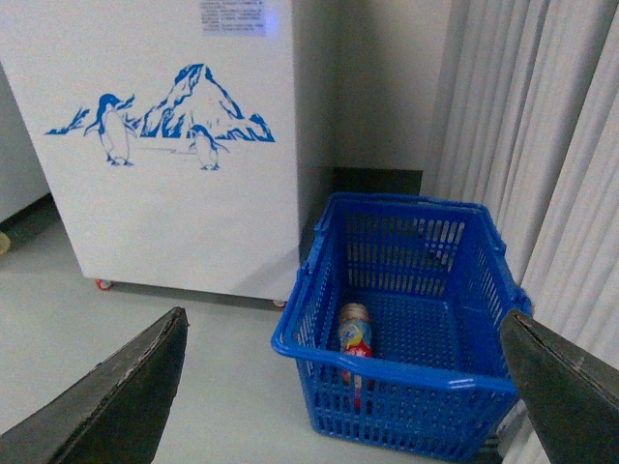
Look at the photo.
The 3D distance between the spot at <284, 124> and the spot at <228, 128> comes to 3.6 in.
The camera sees the spot at <486, 115> at a depth of 30.1 in.
The spot at <486, 115> and the spot at <460, 145> are 6.6 in apart.
The distance from the camera to the spot at <593, 261> is 16.1 in.
As far as I can tell, the spot at <460, 145> is 36.6 in from the camera.
